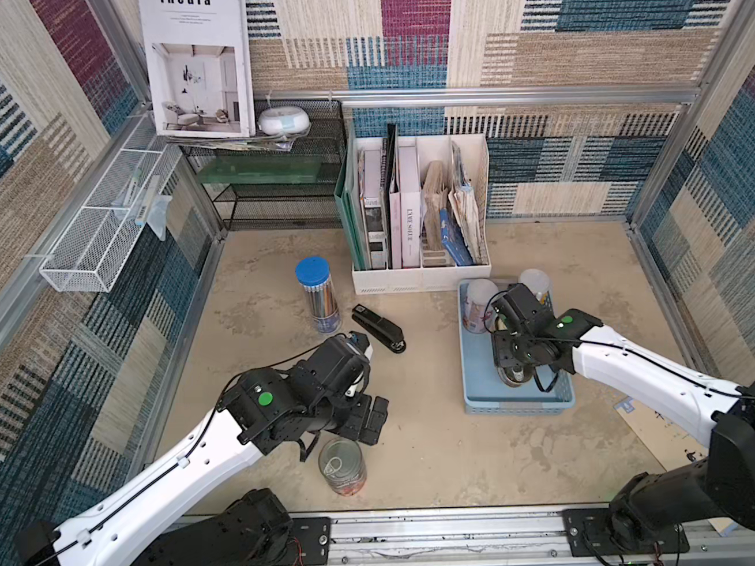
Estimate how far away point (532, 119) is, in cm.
103.7
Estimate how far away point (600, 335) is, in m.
0.581
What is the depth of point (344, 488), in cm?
76.6
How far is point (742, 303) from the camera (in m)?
0.879
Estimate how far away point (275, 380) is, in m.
0.501
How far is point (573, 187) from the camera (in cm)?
119.7
